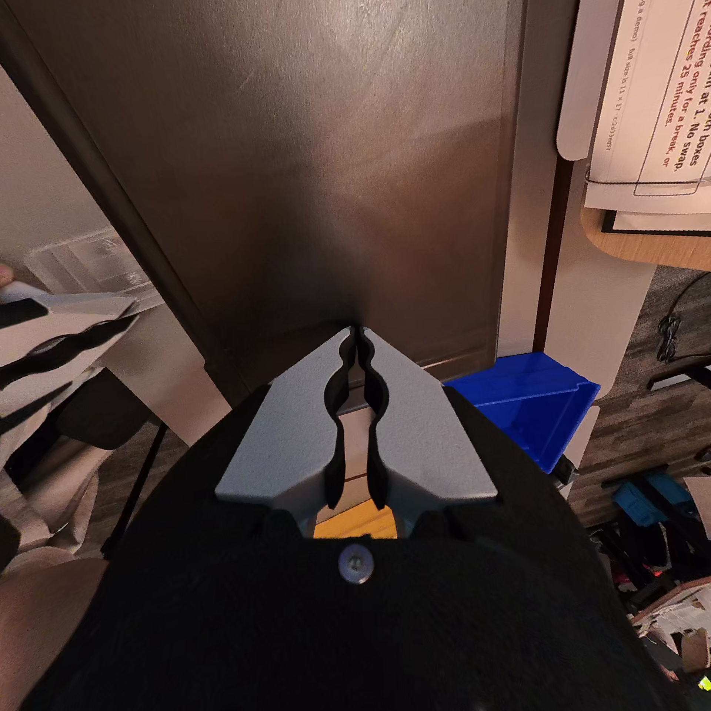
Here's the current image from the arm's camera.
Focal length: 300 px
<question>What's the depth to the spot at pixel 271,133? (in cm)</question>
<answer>10 centimeters.</answer>
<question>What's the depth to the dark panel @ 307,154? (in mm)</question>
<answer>108 millimeters.</answer>
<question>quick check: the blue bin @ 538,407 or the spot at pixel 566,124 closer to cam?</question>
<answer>The spot at pixel 566,124.</answer>
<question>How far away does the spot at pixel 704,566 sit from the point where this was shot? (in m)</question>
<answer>2.32 meters.</answer>
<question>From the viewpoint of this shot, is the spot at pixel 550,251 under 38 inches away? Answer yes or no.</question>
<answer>Yes.</answer>
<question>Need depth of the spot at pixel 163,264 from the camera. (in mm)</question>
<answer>121 millimeters.</answer>
